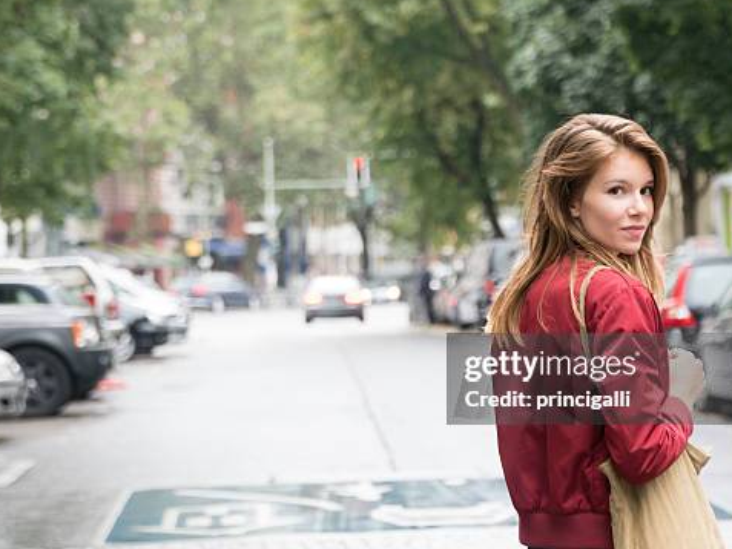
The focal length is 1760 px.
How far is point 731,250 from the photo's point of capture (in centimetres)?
4152

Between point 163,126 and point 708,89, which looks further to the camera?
point 163,126

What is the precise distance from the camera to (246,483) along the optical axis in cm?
1156

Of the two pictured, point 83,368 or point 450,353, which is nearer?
point 450,353

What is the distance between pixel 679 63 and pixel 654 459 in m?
20.5

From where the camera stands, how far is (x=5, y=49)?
20.1 metres

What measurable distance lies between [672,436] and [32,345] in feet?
51.8

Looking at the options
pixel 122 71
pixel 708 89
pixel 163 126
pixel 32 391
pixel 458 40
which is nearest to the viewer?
pixel 32 391

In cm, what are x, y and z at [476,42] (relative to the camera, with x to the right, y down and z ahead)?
(229, -482, 3644)

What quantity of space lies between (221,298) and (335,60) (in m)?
31.4

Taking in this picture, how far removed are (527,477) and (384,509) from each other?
6.76m

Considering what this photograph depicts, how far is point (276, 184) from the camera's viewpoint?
76.8 meters

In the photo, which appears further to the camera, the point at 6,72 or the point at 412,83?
the point at 412,83

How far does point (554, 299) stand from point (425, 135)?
38067mm

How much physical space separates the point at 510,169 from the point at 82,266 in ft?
57.7

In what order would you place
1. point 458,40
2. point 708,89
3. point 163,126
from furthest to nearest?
point 163,126 → point 458,40 → point 708,89

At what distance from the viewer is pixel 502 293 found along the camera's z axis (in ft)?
11.4

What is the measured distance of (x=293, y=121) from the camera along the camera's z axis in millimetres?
74244

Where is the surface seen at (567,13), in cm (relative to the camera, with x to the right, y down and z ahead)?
(311, -405, 2723)

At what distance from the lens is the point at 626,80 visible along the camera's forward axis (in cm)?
2768

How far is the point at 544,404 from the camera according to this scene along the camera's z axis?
332 centimetres

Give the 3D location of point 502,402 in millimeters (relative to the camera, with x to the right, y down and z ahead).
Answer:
(265, 248, 3409)

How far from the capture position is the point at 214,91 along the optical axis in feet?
244
